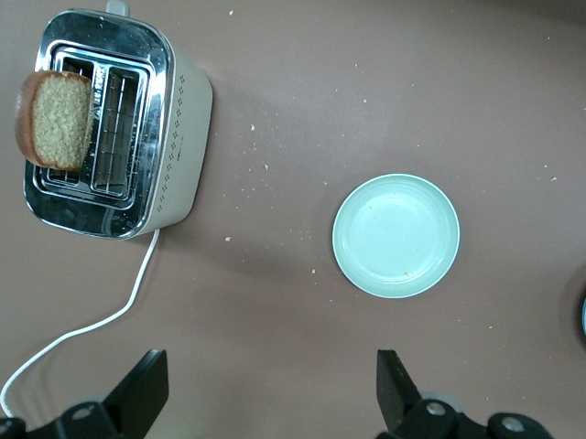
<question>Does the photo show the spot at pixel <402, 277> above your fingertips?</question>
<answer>Yes.</answer>
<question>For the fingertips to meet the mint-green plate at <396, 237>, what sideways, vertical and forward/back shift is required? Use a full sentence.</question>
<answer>Your fingertips get to the mint-green plate at <396, 237> if you move the hand 6.7 inches to the right, 0.2 inches up and 16.1 inches forward.</answer>
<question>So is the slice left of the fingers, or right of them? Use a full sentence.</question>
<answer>To grasp the slice, the jaws have to slide left.</answer>
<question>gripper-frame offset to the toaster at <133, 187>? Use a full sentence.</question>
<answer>The hand-frame displacement from the fingertips to the toaster at <133, 187> is 6.9 inches to the left, 3.2 inches up and 9.6 inches forward.</answer>
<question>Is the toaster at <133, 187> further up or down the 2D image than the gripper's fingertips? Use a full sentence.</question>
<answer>In the 2D image, the toaster at <133, 187> appears further up.</answer>
